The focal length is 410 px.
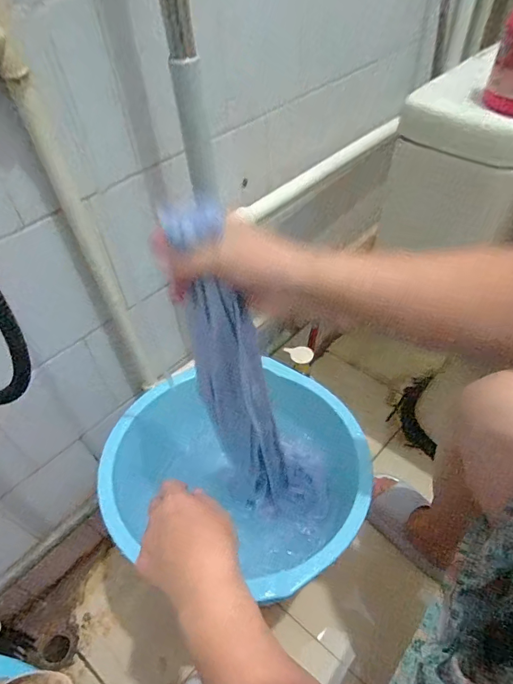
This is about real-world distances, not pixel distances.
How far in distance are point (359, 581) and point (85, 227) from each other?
2.458ft

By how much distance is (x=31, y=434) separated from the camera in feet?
1.861

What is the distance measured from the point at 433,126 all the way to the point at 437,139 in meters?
0.015

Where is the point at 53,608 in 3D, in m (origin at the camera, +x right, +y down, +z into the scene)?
(-0.383, 0.512, 0.691)

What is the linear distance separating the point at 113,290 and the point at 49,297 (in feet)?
0.248

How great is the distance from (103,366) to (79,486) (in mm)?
216

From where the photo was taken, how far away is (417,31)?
88.2 centimetres

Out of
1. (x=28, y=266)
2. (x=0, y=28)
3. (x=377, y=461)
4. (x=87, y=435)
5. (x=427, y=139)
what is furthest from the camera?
(x=377, y=461)

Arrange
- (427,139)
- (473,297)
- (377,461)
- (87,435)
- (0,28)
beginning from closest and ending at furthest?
(473,297)
(0,28)
(427,139)
(87,435)
(377,461)

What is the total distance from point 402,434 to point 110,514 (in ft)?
2.395

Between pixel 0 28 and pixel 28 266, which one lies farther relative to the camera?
pixel 28 266

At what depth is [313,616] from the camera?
0.677 meters

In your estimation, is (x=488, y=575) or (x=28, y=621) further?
(x=28, y=621)

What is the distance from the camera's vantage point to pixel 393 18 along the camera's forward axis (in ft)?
2.806

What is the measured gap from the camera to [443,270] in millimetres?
329

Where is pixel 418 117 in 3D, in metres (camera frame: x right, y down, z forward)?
(0.203, -0.255, 0.581)

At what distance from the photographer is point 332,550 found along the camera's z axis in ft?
1.417

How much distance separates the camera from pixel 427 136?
22.71 inches

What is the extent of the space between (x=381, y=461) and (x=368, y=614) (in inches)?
13.32

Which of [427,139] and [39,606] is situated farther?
[39,606]

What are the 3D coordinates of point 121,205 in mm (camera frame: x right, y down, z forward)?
(-154, -141, 540)

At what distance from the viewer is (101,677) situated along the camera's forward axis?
61.0 cm

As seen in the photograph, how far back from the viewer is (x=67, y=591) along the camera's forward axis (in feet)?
2.344
